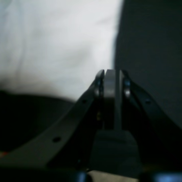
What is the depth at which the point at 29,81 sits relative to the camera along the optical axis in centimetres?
21.7

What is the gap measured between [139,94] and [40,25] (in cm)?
18.3

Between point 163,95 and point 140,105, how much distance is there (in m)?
0.142

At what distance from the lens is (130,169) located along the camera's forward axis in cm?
20.7

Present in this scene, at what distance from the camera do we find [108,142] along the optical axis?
20.9 cm

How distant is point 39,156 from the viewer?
0.173 feet

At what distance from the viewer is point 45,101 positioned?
0.218 meters

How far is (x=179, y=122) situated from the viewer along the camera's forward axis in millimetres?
192

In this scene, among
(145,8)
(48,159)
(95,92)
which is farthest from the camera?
(145,8)

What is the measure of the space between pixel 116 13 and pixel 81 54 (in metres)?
0.077

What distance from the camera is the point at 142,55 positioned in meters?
0.192

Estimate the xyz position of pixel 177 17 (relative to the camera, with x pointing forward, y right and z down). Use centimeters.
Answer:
(18.0, 12.4, -10.5)

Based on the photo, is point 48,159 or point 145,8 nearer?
point 48,159

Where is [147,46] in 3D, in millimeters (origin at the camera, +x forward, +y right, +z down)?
(190, 82, -65)

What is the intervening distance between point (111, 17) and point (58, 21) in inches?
2.88

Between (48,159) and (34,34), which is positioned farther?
(34,34)

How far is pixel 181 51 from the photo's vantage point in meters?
0.183

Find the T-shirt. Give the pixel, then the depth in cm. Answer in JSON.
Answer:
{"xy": [29, 45], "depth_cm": 21.2}
